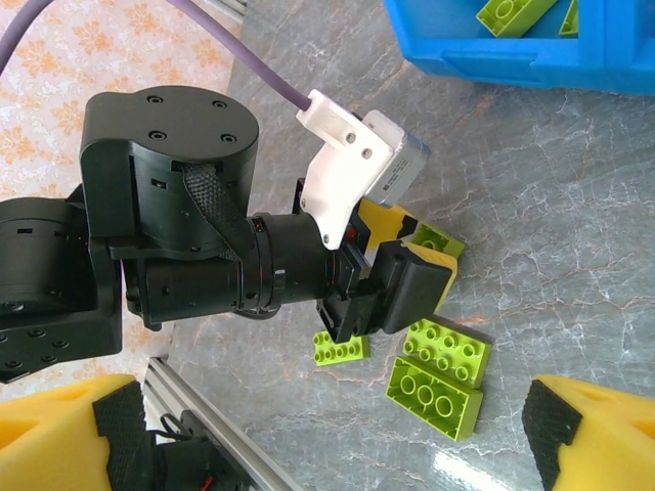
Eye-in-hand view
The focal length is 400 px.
Operator: Where is the small green brick at <329, 353> relative to the lime green brick at <428, 237> in the image, left or right?
Robot: left
Operator: So to get the small green brick at <329, 353> to the blue bin at <610, 56>, are we moving it closer to the camera or farther from the camera?
Robot: closer
Operator: Need to move the gripper toward the blue bin at <610, 56> — which way sideways should it go?
Robot: right
Operator: If the robot picked up the lime green brick at <428, 237> and set it down at the blue bin at <610, 56>, would the object move farther from the camera or closer to the camera?
Robot: closer
